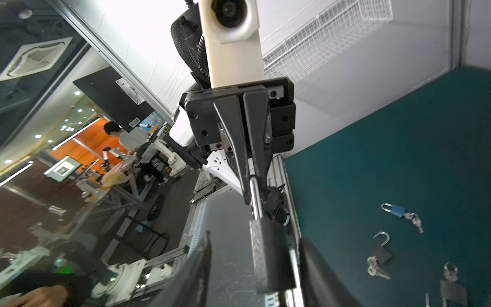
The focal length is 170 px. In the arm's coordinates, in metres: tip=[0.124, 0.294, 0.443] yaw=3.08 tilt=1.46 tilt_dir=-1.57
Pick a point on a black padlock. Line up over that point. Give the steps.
Black padlock: pixel (271, 255)
Where the gripper would land: below the picture
Error right in the picture: about 0.014 m
Error up in the picture: about -0.010 m (as if seen from straight overhead; perspective puts the point's pixel above the landing spot)
Picture right, in the arm's axes = (cos(yaw), sin(yaw)) = (cos(3.08), sin(3.08)) = (-0.998, 0.062)
Picture up, in the arm's axes = (-sin(yaw), cos(yaw)) = (-0.062, -0.998)
Move = error right * picture right + error up * picture up = 0.014 * (-0.998, 0.062) + (-0.010) * (-0.062, -0.998) = (-0.013, 0.011) m
Goal = tip + move = (0.124, 0.294) + (-0.013, 0.011) = (0.111, 0.305) m
Distance to move = sqrt((-0.013)^2 + 0.011^2) = 0.017 m
Lined up already (within 0.02 m)? 0.017 < 0.02, so yes
